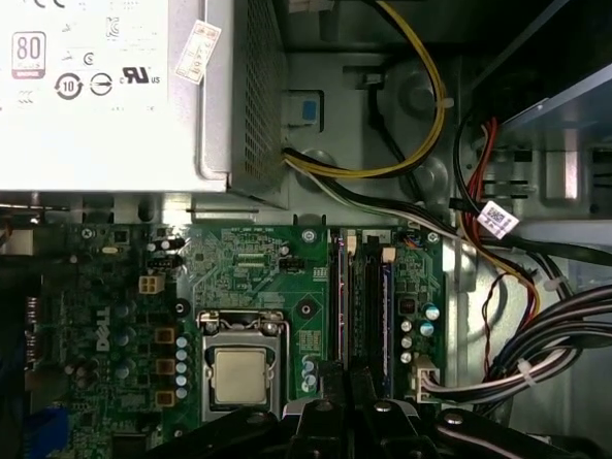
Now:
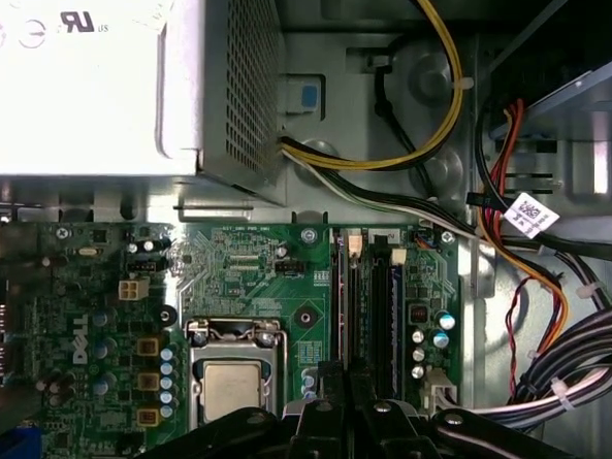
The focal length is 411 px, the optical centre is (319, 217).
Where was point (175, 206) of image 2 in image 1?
[188, 209]
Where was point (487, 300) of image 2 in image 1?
[470, 294]
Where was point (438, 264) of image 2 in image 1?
[424, 261]
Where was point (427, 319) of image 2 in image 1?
[415, 310]
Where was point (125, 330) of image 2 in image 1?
[143, 321]
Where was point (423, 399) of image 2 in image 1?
[411, 381]
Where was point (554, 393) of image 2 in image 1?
[520, 371]
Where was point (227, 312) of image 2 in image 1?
[236, 304]
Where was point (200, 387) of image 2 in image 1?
[212, 371]
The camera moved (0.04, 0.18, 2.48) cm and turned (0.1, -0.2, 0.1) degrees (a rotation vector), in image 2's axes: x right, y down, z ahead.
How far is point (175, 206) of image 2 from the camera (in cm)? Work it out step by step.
In image 1: (188, 209)
Lens distortion: small
Without the rotation = (188, 209) rotated by (-0.1, 0.2, -0.1) degrees = (190, 210)
Parallax in x = 190 - 175 = 15 px
Pixels from centre = 190 - 319 = -129 px
Depth = (focal length · move right - pixels from centre · move ahead) / parallax = (411 · 0.04 - (-129) · 2.48) / 15 = (16.44 - (-319.92)) / 15 = 336.36 / 15 = 22.4 cm
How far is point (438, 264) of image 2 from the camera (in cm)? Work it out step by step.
In image 1: (424, 261)
Lens distortion: small
Without the rotation = (424, 261) rotated by (-0.1, 0.2, -0.1) degrees = (426, 262)
Parallax in x = 426 - 438 = -12 px
Pixels from centre = 426 - 319 = 107 px
Depth = (focal length · move right - pixels from centre · move ahead) / parallax = (411 · 0.04 - 107 · 2.48) / (-12) = (16.44 - 265.36) / (-12) = -248.92 / (-12) = 20.7 cm
